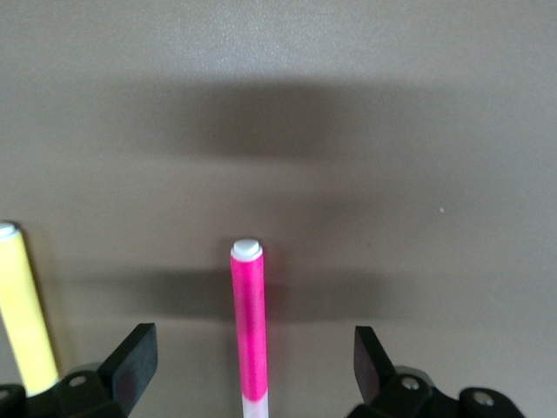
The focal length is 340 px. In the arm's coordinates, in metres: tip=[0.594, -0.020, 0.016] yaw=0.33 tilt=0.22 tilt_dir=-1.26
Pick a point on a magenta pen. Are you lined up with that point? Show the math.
Magenta pen: pixel (249, 322)
Spot straight below the gripper: (259, 316)
Gap right in the image ≈ -0.006 m
Gap up in the image ≈ -0.003 m
Image right, in the arm's axes = (cos(yaw), sin(yaw)) = (cos(0.33), sin(0.33)) = (0.946, 0.324)
Image up, in the arm's axes = (-sin(yaw), cos(yaw)) = (-0.324, 0.946)
Move = gap right · image right + gap up · image up = -0.006 · (0.946, 0.324) + (-0.003) · (-0.324, 0.946) = (-0.005, -0.005) m
New position = tip + move = (0.594, -0.020) + (-0.005, -0.005) = (0.589, -0.025) m
Distance to move = √((-0.005)² + (-0.005)²) = 0.007 m
Lined up (within 0.02 m)? 0.007 < 0.02, so yes
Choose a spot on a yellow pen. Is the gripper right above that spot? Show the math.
Yellow pen: pixel (23, 313)
Spot straight below the gripper: (259, 316)
Gap right in the image ≈ -0.124 m
Gap up in the image ≈ 0.002 m
Image right, in the arm's axes = (cos(yaw), sin(yaw)) = (cos(0.33), sin(0.33)) = (0.946, 0.324)
Image up, in the arm's axes = (-sin(yaw), cos(yaw)) = (-0.324, 0.946)
Move = gap right · image right + gap up · image up = -0.124 · (0.946, 0.324) + 0.002 · (-0.324, 0.946) = (-0.118, -0.038) m
New position = tip + move = (0.594, -0.020) + (-0.118, -0.038) = (0.476, -0.058) m
Distance to move = √((-0.118)² + (-0.038)²) = 0.124 m
Lined up (within 0.02 m)? 0.124 ≥ 0.02, so no
